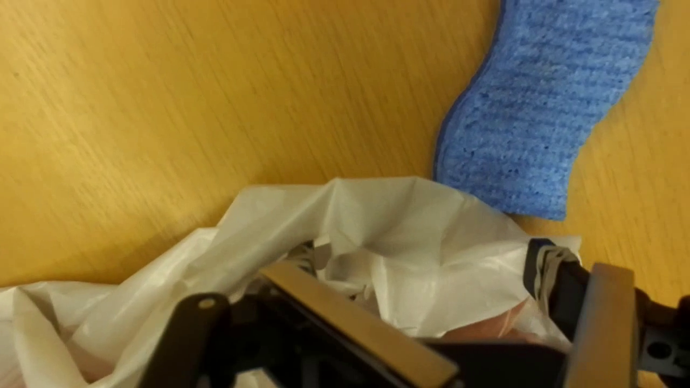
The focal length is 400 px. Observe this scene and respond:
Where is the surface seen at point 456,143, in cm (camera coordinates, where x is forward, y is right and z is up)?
(18.3, 5.1, 2.4)

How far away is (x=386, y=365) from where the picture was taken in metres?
0.077

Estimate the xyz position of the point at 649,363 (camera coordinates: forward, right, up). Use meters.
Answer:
(0.103, 0.079, -0.044)

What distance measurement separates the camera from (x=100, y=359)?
234 mm

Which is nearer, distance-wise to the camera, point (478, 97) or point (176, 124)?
point (478, 97)

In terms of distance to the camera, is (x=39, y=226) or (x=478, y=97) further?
(x=39, y=226)

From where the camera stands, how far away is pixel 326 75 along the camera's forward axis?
19.9cm

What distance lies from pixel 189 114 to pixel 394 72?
10.9 centimetres

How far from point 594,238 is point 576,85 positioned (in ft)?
0.304

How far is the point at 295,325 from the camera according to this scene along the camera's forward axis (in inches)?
3.97

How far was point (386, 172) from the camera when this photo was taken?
21.3 centimetres

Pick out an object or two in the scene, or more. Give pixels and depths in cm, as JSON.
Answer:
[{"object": "blue cloth", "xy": [539, 118], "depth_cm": 18.2}]

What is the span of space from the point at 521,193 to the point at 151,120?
0.634 feet

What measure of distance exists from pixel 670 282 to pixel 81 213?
34.1 cm

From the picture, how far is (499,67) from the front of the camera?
0.571 feet

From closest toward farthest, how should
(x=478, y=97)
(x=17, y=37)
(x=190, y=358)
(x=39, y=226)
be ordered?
(x=190, y=358) < (x=478, y=97) < (x=17, y=37) < (x=39, y=226)

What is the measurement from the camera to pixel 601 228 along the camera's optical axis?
0.717ft

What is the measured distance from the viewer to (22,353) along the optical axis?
0.222 metres
